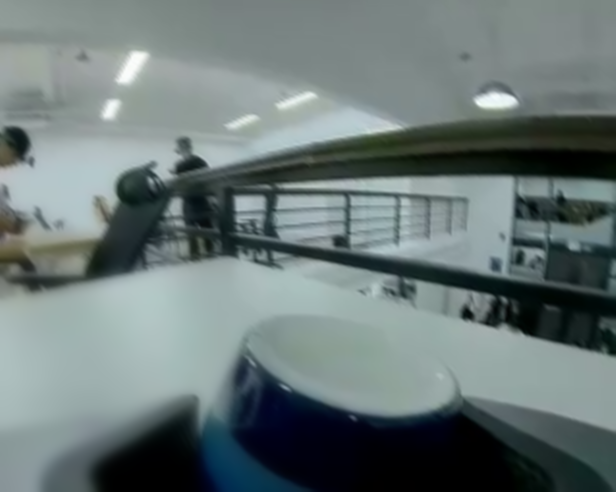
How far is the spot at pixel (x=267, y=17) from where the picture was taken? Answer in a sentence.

The spot at pixel (x=267, y=17) has a depth from the camera of 2.32 m.

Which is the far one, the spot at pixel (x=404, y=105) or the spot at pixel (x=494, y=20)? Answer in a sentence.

Comparing the spot at pixel (x=404, y=105) with the spot at pixel (x=494, y=20), the object at greater depth is the spot at pixel (x=404, y=105).

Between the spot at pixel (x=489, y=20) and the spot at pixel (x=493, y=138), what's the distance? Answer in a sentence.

The distance separating the spot at pixel (x=489, y=20) and the spot at pixel (x=493, y=138) is roughly 4.14 m.

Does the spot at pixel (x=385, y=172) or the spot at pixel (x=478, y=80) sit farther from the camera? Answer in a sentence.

Of the spot at pixel (x=385, y=172) and the spot at pixel (x=478, y=80), the more distant from the viewpoint is the spot at pixel (x=478, y=80).

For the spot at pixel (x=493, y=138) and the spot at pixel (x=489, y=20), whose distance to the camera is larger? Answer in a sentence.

As for the spot at pixel (x=493, y=138) and the spot at pixel (x=489, y=20), the farther away is the spot at pixel (x=489, y=20).

